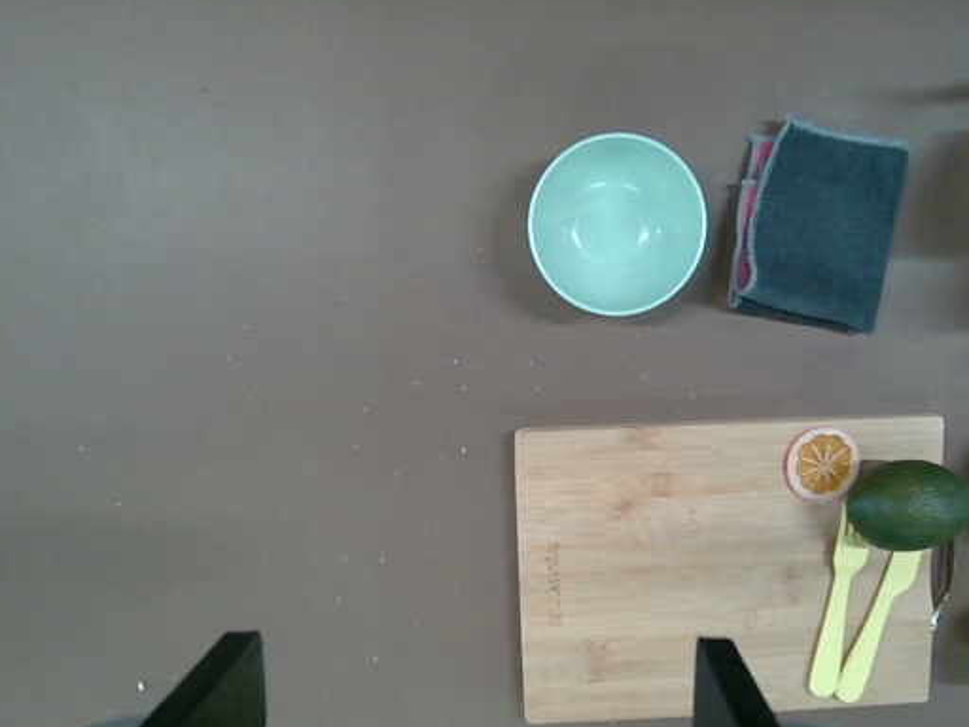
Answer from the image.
The true width of the green bowl is 119 millimetres.
As the crow flies, the green bowl at (616, 205) to the cutting board at (667, 536) is 251 millimetres.
The z-distance from the camera to the green bowl is 525 millimetres.
